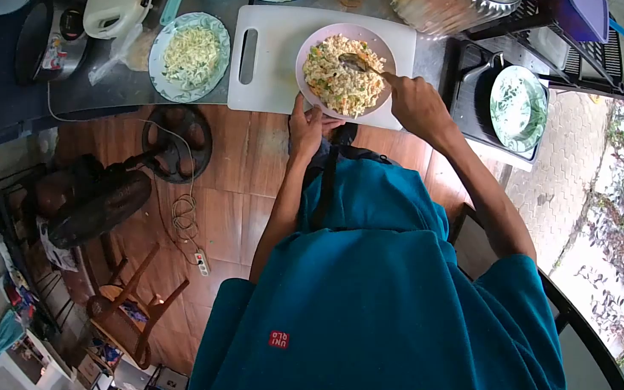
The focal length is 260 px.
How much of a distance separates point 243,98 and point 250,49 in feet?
0.375

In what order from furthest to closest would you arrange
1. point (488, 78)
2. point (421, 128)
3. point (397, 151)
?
1. point (397, 151)
2. point (488, 78)
3. point (421, 128)

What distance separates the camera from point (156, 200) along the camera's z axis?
1503 mm

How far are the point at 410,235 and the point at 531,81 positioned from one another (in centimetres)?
54.4

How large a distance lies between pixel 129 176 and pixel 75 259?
1217mm

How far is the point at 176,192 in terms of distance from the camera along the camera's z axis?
1.481 m

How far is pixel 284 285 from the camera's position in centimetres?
30.5

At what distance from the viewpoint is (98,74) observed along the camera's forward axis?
40.2cm

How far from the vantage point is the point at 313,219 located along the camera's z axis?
0.450 m

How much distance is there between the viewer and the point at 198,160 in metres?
1.373

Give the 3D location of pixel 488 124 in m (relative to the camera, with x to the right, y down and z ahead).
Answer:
(0.416, -0.167, 0.499)

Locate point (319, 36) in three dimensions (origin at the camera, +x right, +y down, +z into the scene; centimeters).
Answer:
(1.6, -32.0, 46.0)

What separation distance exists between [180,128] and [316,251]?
1.289 metres

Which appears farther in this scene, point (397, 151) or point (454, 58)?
point (397, 151)

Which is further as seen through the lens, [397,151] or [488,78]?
[397,151]

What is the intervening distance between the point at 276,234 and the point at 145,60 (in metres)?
0.522

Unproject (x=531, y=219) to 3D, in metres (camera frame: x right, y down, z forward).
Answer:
(1.758, 0.188, 1.535)

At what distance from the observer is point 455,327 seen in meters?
0.191

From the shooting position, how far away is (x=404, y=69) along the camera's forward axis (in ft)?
1.633

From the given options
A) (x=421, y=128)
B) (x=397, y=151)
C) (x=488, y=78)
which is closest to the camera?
(x=421, y=128)

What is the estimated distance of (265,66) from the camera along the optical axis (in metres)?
0.515

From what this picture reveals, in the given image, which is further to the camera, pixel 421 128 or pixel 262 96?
pixel 262 96

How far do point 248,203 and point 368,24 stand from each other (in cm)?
120.0
